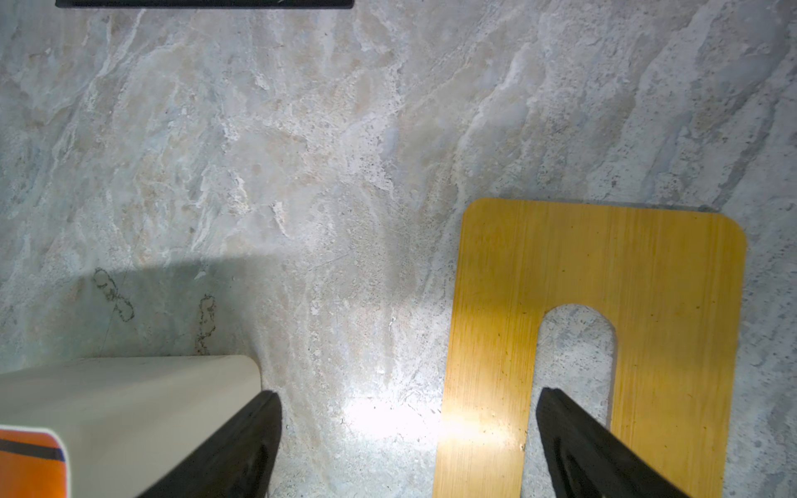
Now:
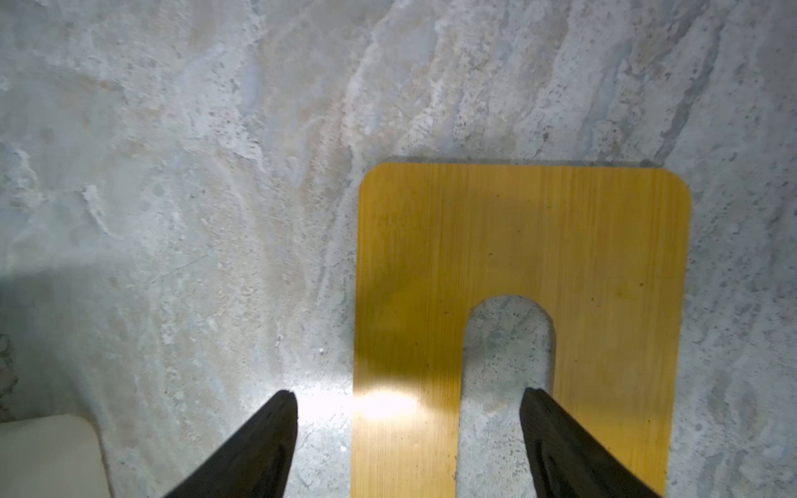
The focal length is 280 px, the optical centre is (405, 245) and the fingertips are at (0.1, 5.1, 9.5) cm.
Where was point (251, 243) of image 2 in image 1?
[379, 249]
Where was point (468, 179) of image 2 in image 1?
[548, 213]
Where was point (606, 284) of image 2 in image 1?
[665, 304]
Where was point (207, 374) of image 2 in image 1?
[338, 339]
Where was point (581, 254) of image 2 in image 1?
[642, 277]
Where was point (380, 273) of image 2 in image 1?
[474, 278]
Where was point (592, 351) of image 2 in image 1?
[651, 359]
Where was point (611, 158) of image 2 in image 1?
[671, 202]
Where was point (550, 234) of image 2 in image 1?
[615, 259]
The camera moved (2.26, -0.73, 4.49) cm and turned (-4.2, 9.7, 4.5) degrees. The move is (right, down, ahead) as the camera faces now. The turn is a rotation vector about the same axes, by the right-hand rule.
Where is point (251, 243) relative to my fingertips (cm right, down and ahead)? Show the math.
Same point in image 1: (379, 249)
Lens distortion: small
Without the rotation = (379, 249) rotated by (4.2, -9.7, -4.5) degrees = (329, 232)
Shift in x = 329 − 251 = 78 px
Pixels from centre = 329 − 405 = -76 px
Depth = (focal length × move right − pixels from centre × move ahead) ÷ shift = (280 × 2.26 − (-76) × 4.49) ÷ 78 = (632.8 − (-341.24)) ÷ 78 = 974.04 ÷ 78 = 12.5 cm
Right of the camera = (x − centre x) × depth ÷ focal length = (251 − 405) × 12.5 ÷ 280 = -6.9 cm
Down from the camera = (y − centre y) × depth ÷ focal length = (243 − 245) × 12.5 ÷ 280 = -0.1 cm
Offset = (right, down, depth) − fingertips = (-6.9, -0.1, 12.5) − (0.1, 5.1, 9.5) = (-7.0, -5.2, 3.0) cm
Would closing now pinch that exact spot? no
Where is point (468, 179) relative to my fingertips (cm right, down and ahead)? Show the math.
Same point in image 1: (548, 213)
Lens distortion: small
Without the rotation = (548, 213) rotated by (4.2, -9.7, -4.5) degrees = (490, 186)
Shift in x = 490 − 468 = 22 px
Pixels from centre = 490 − 405 = 85 px
Depth = (focal length × move right − pixels from centre × move ahead) ÷ shift = (280 × 2.26 − 85 × 4.49) ÷ 22 = (632.8 − 381.65) ÷ 22 = 251.15 ÷ 22 = 11.4 cm
Right of the camera ≈ 2.6 cm
Down from the camera ≈ -2.5 cm
Offset = (right, down, depth) − fingertips = (2.6, -2.5, 11.4) − (0.1, 5.1, 9.5) = (2.5, -7.6, 1.9) cm
Would closing now pinch that exact spot? no
